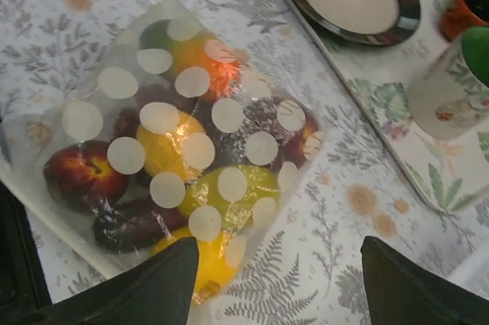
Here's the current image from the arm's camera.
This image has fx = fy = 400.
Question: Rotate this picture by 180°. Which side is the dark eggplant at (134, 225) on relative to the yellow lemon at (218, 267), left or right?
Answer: right

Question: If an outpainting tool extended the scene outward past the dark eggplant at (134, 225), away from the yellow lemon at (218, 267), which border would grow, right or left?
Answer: left

